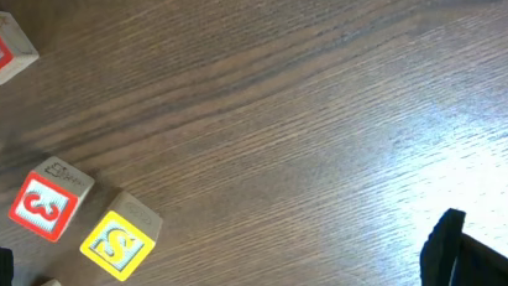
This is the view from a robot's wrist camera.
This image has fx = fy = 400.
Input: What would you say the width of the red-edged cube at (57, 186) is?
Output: Approximately 0.031 m.
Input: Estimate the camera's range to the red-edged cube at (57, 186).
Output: Somewhere near 0.209 m.
